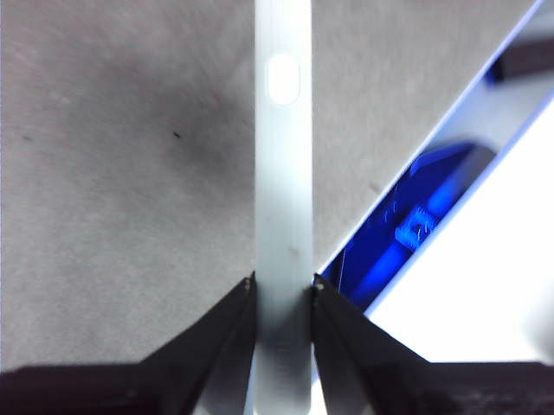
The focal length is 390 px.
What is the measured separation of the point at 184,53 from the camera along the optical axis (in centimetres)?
31.0

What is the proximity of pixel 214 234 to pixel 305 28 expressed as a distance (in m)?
0.209

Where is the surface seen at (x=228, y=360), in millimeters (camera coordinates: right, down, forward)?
(-13, 35, 91)

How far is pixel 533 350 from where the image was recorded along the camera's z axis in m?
0.281

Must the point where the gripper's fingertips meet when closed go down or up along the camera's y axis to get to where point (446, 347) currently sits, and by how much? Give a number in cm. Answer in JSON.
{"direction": "down", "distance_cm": 7.3}

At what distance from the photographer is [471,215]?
287 mm

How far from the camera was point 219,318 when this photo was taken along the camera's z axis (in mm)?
98

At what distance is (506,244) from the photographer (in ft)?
0.931

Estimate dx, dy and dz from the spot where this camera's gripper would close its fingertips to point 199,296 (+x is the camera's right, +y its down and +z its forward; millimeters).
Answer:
(-64, 41, 170)

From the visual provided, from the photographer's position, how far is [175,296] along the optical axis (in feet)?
0.996

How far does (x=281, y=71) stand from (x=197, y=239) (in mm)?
209

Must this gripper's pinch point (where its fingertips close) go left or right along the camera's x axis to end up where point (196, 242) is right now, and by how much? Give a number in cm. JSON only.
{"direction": "left", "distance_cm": 6.7}

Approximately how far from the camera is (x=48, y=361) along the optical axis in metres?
0.308

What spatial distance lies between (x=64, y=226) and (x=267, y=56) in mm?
265

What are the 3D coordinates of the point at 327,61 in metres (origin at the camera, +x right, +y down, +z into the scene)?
(0.034, -0.113, 0.303)

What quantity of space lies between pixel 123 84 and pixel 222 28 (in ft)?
0.294

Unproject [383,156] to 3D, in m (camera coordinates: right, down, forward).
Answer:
(0.075, -0.039, 0.297)

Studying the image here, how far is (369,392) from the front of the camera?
7.3 cm

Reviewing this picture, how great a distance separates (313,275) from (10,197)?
30.3 cm

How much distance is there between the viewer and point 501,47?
297 millimetres

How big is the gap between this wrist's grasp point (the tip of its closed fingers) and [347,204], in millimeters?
174

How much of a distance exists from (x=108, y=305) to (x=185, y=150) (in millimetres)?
135
